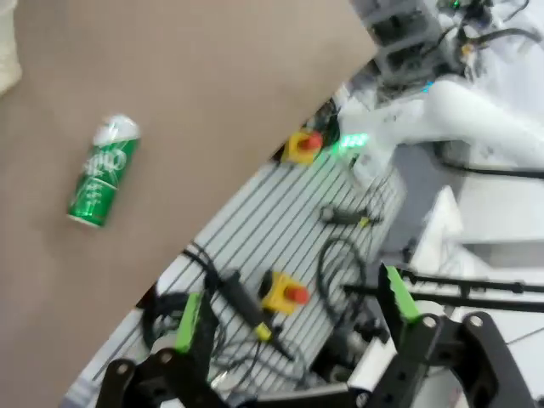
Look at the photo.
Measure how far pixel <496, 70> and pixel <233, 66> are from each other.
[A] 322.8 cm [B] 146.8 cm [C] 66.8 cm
A
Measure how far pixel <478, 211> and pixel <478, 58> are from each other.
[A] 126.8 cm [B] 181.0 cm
B
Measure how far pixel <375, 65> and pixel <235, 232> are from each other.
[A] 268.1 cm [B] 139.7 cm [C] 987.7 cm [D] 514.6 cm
A
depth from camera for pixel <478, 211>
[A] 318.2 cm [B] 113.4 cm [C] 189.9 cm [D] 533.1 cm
A
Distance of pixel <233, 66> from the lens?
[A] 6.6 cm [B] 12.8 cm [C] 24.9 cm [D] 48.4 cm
D
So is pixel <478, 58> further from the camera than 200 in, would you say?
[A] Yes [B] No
B
